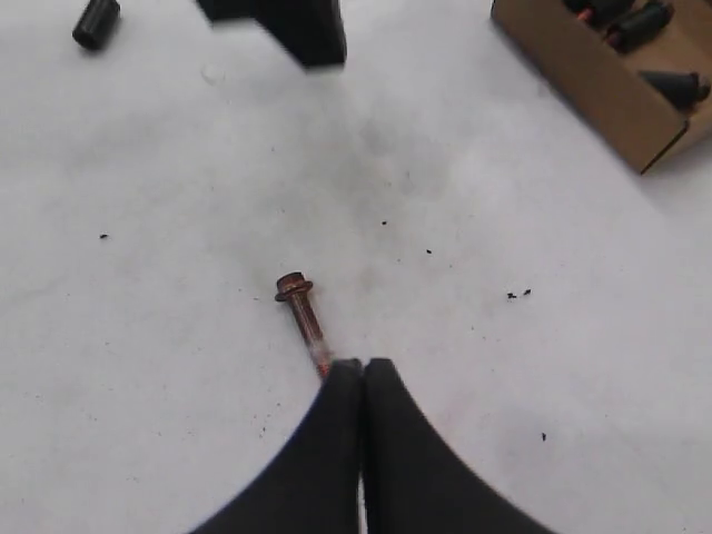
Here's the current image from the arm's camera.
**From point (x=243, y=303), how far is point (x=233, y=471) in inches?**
3.1 inches

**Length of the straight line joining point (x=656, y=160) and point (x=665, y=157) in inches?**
0.4 inches

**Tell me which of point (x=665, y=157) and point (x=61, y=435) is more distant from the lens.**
point (x=665, y=157)

